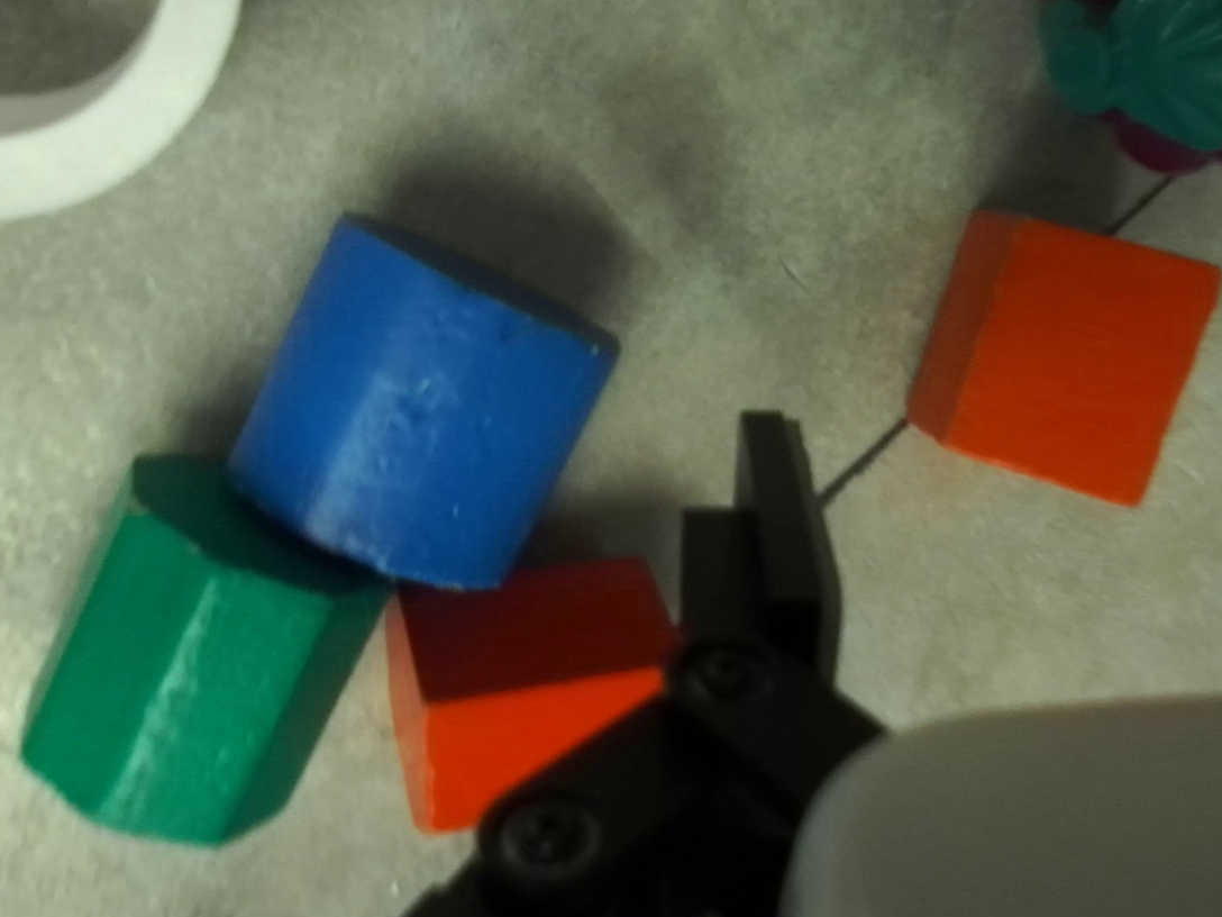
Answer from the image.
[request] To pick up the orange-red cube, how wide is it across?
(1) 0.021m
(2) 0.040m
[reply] 2
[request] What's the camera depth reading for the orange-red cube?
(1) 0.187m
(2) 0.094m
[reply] 1
